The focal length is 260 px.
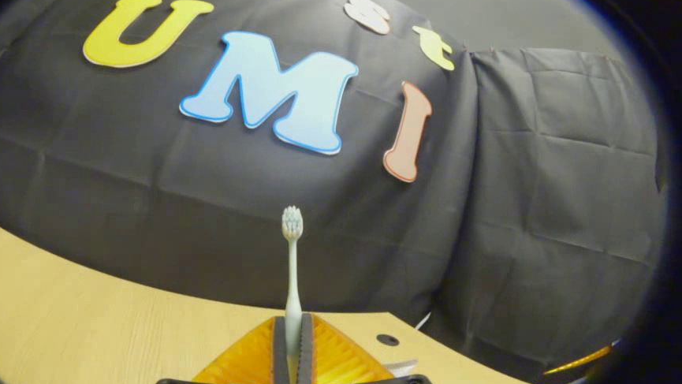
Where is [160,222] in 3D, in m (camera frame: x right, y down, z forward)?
(-0.403, 0.076, 0.458)

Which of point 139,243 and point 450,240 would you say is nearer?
point 139,243

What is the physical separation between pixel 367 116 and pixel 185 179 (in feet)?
1.81

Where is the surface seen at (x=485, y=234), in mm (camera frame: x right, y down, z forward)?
(563, 171, 844)

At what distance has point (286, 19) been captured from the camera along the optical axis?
0.61m

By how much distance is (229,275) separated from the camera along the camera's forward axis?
54.6 cm

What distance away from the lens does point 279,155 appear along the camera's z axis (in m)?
0.61

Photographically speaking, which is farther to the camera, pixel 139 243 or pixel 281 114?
pixel 281 114

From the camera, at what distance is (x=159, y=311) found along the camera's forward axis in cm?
28.0

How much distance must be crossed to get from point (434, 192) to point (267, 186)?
0.61 m

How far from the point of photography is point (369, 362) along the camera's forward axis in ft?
0.26

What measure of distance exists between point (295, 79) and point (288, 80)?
22 mm

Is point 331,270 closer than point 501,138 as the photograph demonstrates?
Yes

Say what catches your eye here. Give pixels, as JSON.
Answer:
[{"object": "pale toothbrush", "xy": [291, 273]}, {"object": "wooden counter", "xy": [87, 322]}]

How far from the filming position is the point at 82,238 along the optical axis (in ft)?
1.11

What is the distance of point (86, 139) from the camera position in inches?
13.60

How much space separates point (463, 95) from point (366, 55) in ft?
1.78

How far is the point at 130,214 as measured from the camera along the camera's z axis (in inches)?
16.49
